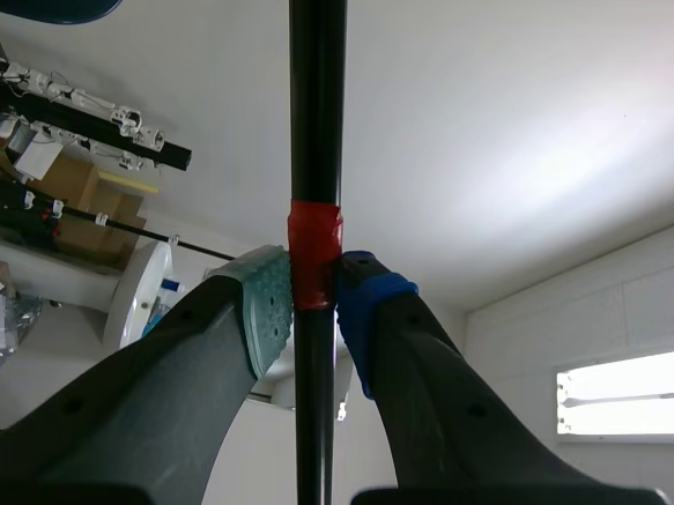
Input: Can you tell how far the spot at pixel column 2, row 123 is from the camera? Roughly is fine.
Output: Roughly 172cm.
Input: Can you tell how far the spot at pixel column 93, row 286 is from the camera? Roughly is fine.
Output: Roughly 215cm.
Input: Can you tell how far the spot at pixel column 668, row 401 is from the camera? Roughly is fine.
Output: Roughly 150cm.
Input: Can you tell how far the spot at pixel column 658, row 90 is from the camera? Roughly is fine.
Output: Roughly 118cm.
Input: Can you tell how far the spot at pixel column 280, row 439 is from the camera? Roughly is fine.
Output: Roughly 242cm.
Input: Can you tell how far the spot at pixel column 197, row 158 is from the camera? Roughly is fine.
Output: Roughly 198cm.
